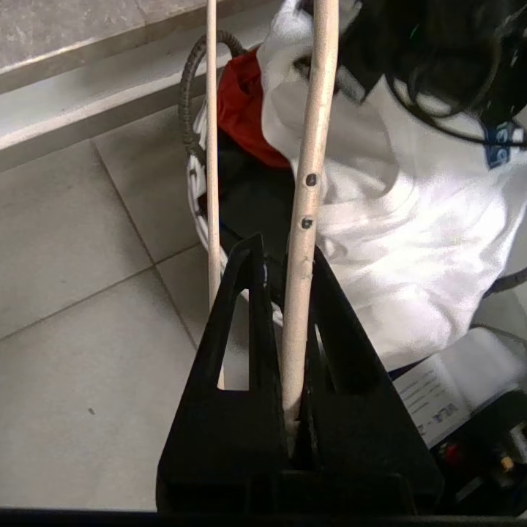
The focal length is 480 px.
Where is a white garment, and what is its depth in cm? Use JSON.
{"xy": [421, 209], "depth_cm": 45.8}
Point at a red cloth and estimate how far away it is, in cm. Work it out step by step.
Location: (239, 85)
Opposite edges: (229, 61), (257, 158)
Apparent size = √((257 - 229)² + (158 - 61)²) = 101 px
Physical size ≈ 10.5 cm
Distance from the camera = focal length × physical size / apparent size = 480 × 10.5 / 101 = 49.9 cm
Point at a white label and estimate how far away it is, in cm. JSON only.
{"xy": [434, 401], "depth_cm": 60.7}
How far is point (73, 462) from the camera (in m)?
0.758
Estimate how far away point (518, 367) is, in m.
0.645
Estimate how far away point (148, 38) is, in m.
0.593
